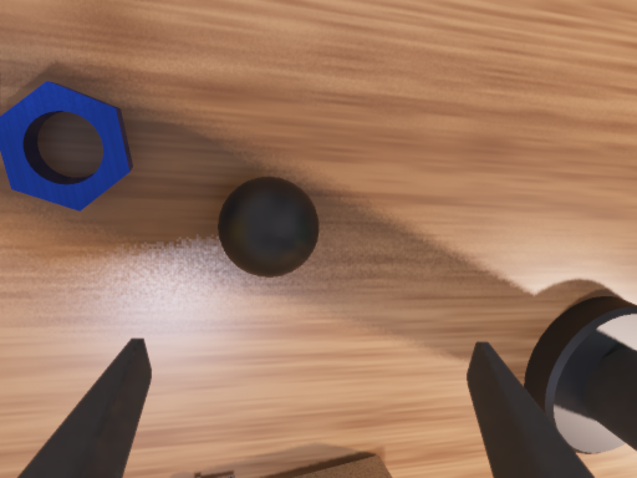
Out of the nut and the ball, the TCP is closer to the ball.
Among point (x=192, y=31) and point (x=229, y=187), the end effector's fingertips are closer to point (x=229, y=187).
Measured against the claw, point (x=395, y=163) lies right.
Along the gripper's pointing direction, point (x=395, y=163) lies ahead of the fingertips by 13 centimetres.
